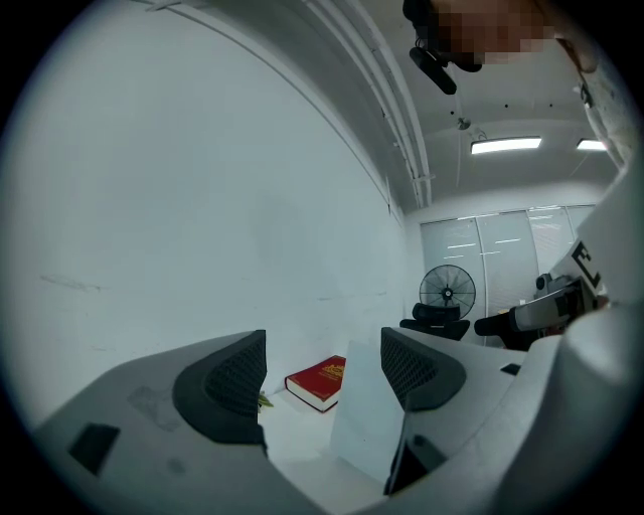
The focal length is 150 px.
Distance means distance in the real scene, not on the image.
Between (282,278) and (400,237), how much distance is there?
7.360 ft

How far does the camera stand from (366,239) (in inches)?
41.55

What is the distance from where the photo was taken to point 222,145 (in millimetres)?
325

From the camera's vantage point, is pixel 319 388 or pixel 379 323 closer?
pixel 319 388

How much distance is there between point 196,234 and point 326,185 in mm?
612

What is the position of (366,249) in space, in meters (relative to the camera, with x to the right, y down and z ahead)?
(0.302, -0.044, 1.037)

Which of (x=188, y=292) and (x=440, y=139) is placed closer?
(x=188, y=292)

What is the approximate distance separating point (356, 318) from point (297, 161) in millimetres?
859

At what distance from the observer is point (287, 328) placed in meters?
0.46

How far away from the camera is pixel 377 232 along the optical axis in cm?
128.5

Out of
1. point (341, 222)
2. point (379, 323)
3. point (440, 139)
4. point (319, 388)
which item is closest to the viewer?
point (319, 388)

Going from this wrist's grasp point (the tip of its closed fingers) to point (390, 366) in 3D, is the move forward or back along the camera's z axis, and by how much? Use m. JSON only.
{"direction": "back", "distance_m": 0.038}

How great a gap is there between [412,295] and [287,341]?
2625 millimetres

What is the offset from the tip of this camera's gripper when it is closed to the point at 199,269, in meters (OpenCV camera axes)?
(-0.285, -0.024, 0.174)

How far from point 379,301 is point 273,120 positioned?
1.33m

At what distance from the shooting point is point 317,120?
2.350ft

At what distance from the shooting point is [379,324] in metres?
1.14

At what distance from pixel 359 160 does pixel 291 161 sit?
865 mm

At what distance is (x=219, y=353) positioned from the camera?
5.4 cm

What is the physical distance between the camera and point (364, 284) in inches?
37.70

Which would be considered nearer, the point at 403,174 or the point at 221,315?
the point at 221,315

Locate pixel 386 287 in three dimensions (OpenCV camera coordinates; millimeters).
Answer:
(598, 294, 1358)

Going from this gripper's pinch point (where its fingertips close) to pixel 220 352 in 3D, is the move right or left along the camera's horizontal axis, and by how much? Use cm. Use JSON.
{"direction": "left", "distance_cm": 5.6}

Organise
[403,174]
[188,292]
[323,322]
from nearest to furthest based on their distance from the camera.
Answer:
[188,292] < [323,322] < [403,174]

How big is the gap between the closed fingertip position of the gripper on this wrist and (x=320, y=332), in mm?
537

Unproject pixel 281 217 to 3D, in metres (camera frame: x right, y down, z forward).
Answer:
(-0.141, -0.128, 0.486)

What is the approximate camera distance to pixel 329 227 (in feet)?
2.31
